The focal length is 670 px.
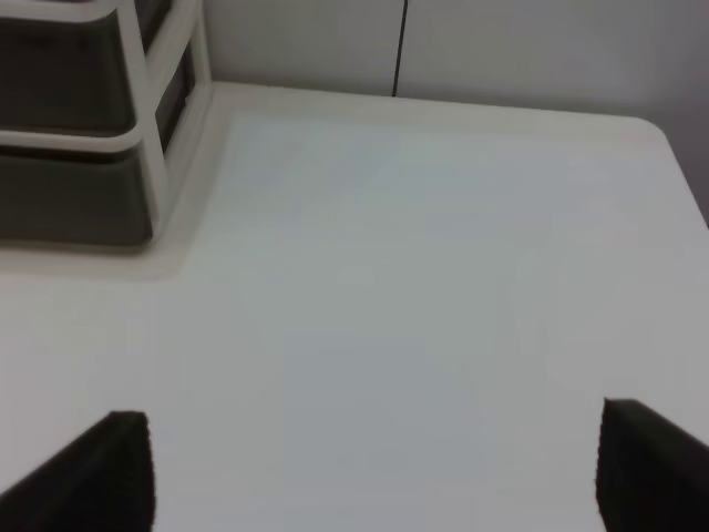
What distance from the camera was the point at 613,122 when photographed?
661mm

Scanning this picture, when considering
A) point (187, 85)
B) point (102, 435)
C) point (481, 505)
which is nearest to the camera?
point (102, 435)

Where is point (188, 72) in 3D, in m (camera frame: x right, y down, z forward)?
(-0.147, -0.170, 0.594)

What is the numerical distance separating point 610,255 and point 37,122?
0.41 m

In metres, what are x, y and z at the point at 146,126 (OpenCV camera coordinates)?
(-0.135, -0.090, 0.437)

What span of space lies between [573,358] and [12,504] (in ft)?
1.36

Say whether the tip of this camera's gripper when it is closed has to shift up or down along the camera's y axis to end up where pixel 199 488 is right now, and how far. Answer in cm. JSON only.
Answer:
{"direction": "down", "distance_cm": 9.2}

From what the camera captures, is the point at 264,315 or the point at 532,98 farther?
the point at 532,98

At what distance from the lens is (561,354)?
458mm

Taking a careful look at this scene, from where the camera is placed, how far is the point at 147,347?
433 millimetres

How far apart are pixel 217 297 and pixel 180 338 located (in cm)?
4.1

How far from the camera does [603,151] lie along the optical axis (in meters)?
0.63

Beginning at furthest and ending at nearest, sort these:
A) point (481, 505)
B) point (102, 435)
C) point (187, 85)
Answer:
point (187, 85)
point (481, 505)
point (102, 435)

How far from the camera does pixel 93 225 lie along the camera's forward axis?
18.43 inches

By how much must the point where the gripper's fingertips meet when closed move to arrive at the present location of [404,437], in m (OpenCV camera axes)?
(0.026, 0.072, 0.285)

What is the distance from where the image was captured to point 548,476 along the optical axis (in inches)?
15.62

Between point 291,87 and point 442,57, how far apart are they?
5.90 inches

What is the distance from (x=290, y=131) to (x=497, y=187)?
0.19 metres

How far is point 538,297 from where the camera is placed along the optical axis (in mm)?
491

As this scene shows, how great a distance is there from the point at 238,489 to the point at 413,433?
10.7 centimetres

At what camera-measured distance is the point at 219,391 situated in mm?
416

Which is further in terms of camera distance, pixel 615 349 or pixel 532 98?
pixel 532 98

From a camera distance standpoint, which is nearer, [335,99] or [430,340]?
[430,340]

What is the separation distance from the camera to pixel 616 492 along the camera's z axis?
4.41 inches

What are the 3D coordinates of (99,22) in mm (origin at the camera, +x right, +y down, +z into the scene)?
(-140, -132, 369)

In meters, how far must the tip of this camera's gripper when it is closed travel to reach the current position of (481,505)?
0.29

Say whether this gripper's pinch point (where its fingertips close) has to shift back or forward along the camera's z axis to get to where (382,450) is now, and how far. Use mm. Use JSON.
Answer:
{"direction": "forward", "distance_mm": 278}
